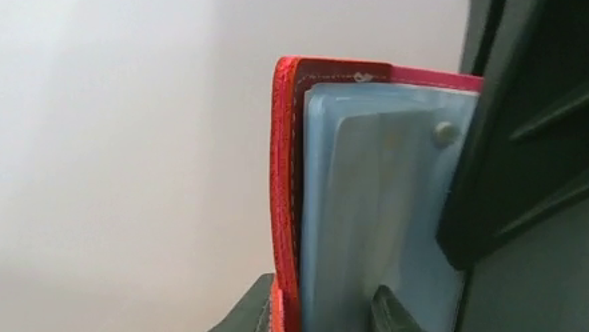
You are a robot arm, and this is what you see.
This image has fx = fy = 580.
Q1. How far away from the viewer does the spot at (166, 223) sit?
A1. Roughly 31.8 inches.

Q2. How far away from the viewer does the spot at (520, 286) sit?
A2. Roughly 6.4 inches.

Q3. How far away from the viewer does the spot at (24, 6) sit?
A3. Roughly 28.7 inches.

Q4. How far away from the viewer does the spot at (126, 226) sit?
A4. Roughly 30.8 inches.

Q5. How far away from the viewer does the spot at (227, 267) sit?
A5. Roughly 33.5 inches.

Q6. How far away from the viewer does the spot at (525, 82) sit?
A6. Roughly 5.6 inches.

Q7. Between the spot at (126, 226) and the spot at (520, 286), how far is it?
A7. 27.0 inches

